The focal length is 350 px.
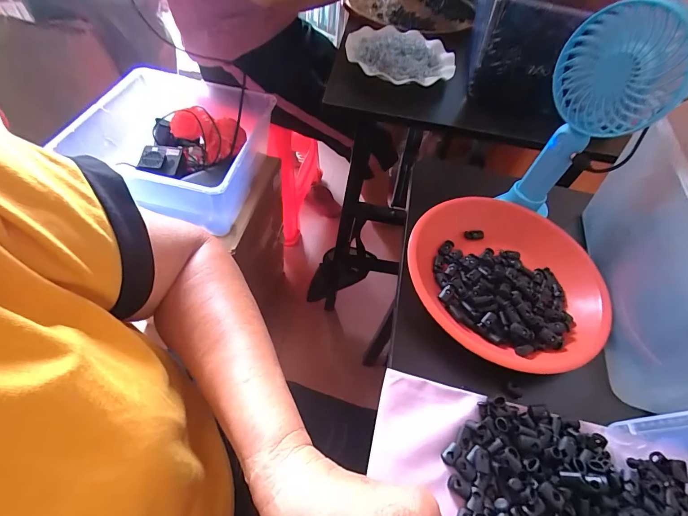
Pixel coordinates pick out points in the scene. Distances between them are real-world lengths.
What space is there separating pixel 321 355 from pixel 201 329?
858 millimetres

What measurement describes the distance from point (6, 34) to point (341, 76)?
1184 mm

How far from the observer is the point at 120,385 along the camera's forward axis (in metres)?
0.190

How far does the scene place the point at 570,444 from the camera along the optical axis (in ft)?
0.866

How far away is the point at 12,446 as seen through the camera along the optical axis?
0.462ft

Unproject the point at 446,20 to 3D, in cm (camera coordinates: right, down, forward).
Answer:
(21.6, -50.2, 73.8)

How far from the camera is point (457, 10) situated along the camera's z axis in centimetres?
74.1

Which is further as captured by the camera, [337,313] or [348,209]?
[337,313]

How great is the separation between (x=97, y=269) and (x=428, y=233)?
0.937ft

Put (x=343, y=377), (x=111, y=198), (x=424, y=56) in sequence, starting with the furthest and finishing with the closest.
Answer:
1. (x=343, y=377)
2. (x=424, y=56)
3. (x=111, y=198)

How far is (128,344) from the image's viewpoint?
226 millimetres

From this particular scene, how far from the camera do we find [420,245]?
349mm

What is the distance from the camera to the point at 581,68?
317 millimetres

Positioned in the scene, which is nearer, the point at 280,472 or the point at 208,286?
the point at 280,472

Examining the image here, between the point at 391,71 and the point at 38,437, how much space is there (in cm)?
59.9

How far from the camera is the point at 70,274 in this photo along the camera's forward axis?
19.9 cm

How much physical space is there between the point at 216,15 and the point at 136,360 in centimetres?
80.5

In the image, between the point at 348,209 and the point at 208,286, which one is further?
the point at 348,209

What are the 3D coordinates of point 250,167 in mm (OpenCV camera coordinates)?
(-219, -210, 815)

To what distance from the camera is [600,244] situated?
0.383 meters

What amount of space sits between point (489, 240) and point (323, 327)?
0.791 meters

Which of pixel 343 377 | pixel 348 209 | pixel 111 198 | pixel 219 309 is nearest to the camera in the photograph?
pixel 111 198

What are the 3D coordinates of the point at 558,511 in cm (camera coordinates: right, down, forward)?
(14.5, 17.1, 23.6)
